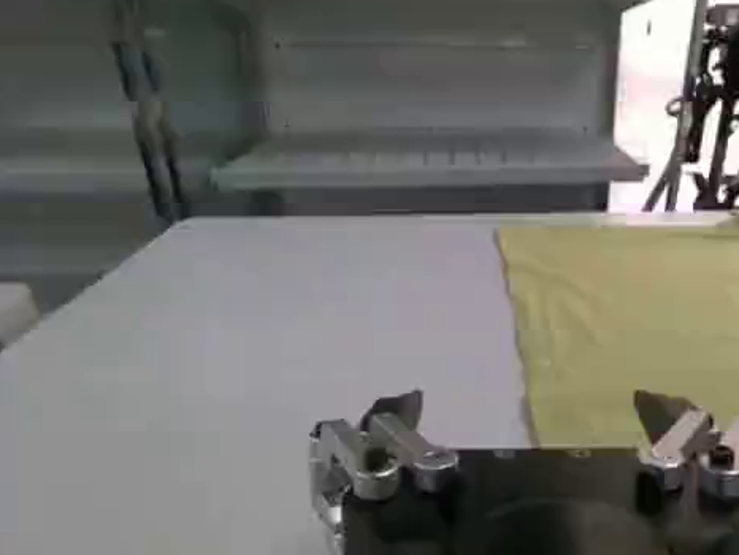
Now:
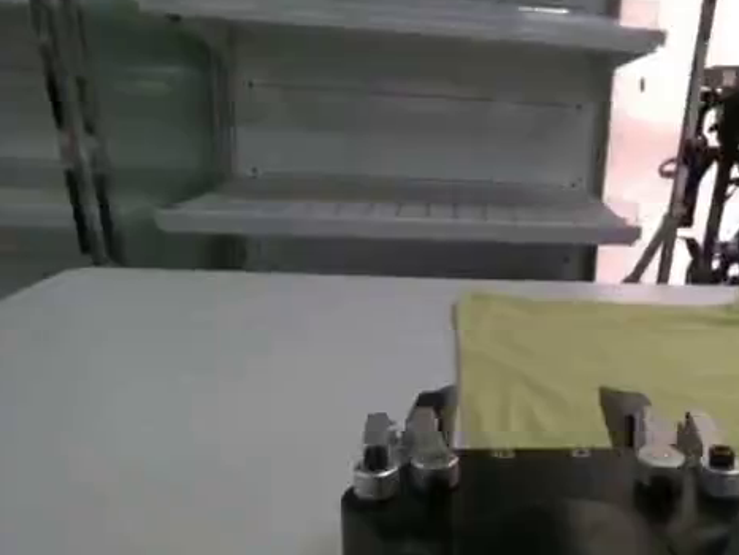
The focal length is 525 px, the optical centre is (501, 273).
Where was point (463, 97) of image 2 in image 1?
[478, 47]
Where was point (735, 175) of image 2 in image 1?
[737, 111]
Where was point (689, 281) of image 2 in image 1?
[695, 210]
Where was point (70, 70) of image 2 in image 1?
[135, 46]
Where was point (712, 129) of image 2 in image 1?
[717, 67]
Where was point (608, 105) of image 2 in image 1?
[616, 48]
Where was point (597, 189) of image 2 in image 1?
[607, 130]
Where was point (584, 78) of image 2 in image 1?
[594, 22]
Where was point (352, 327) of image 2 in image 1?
[421, 253]
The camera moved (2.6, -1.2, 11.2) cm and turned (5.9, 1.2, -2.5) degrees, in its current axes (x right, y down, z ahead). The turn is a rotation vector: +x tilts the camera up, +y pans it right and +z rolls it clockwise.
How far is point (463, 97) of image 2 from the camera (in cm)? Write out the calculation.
In image 1: (478, 47)
Lens distortion: small
With the camera's turn undone = (478, 47) rotated by (-5.9, -1.2, 2.5) degrees = (476, 107)
Disparity in x = 476 − 463 = 13 px
Pixels from centre = 476 − 501 = -25 px
Depth = (focal length × move right − pixels from centre × move ahead) ÷ disparity = (525 × 2.6 − (-25) × 11.2) ÷ 13 = (1365 − (-280)) ÷ 13 = 1645 ÷ 13 = 126.5 cm
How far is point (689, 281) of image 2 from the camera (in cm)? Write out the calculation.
In image 1: (695, 210)
Lens distortion: small
With the camera's turn undone = (695, 210) rotated by (-5.9, -1.2, 2.5) degrees = (683, 273)
Disparity in y = 273 − 281 = -8 px, too small to triangulate
Estimated depth ≈ 121.4 cm
